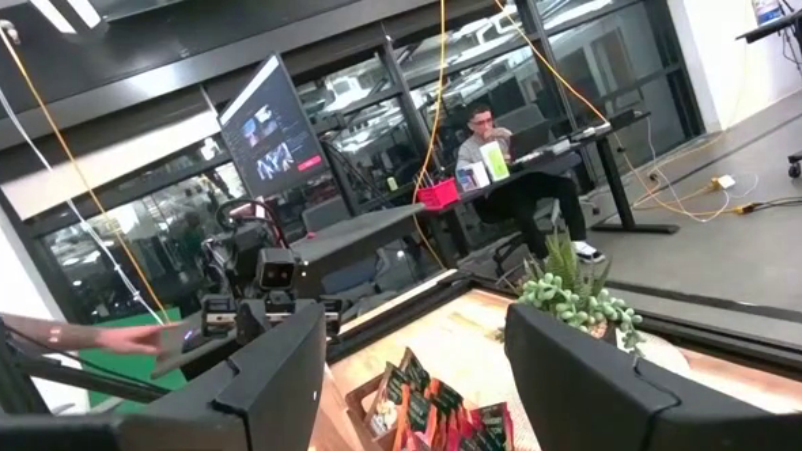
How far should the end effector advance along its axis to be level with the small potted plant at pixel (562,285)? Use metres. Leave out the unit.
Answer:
0.264
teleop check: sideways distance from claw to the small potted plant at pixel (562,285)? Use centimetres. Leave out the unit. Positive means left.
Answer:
-15.4
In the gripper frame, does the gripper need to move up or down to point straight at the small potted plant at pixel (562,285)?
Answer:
down
